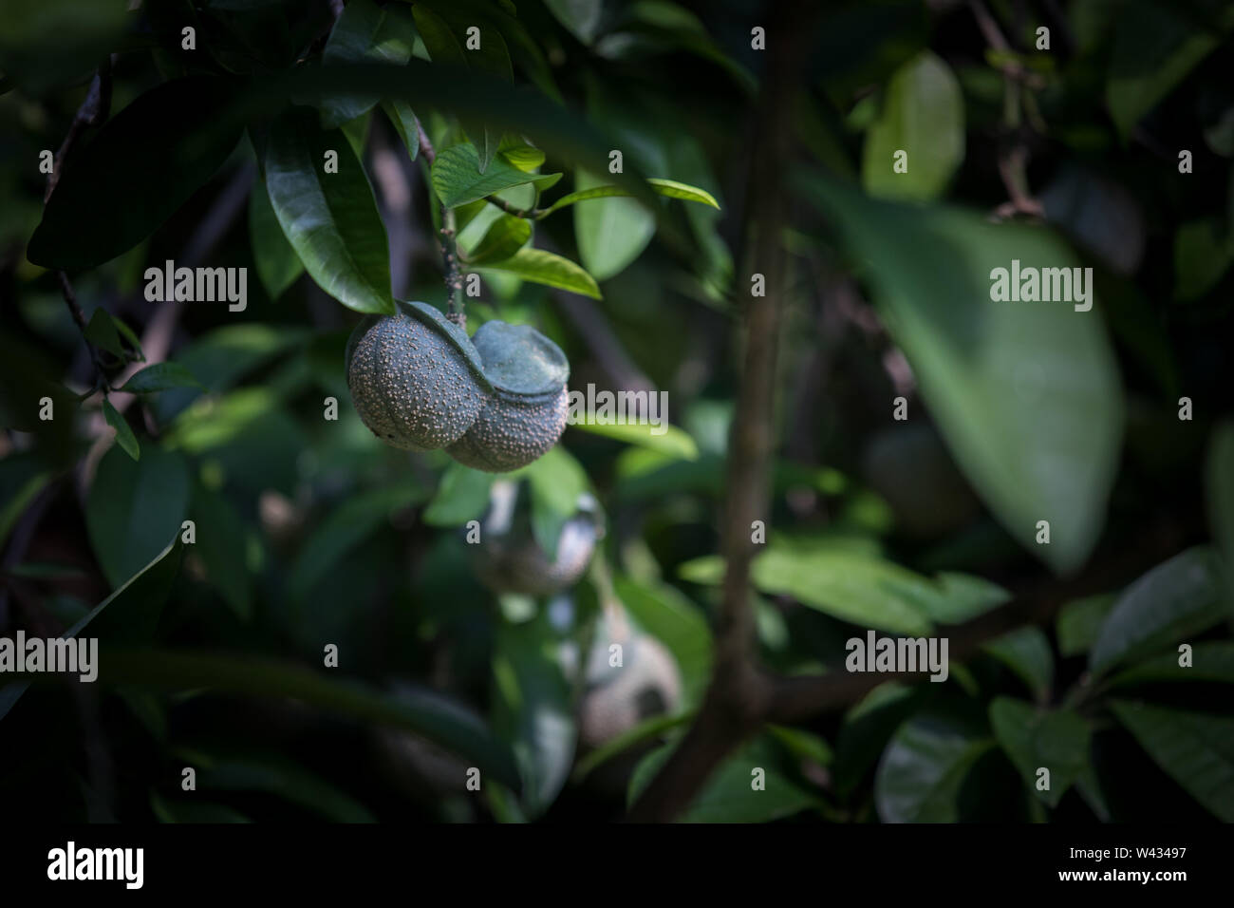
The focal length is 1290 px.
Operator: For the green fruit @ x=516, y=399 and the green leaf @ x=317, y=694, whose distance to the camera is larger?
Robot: The green fruit.
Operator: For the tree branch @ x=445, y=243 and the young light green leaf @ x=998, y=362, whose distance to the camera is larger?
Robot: The tree branch.
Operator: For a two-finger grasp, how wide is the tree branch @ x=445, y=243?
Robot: 0.5 cm.
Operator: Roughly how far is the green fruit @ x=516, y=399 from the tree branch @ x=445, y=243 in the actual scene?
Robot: 5.9 cm.
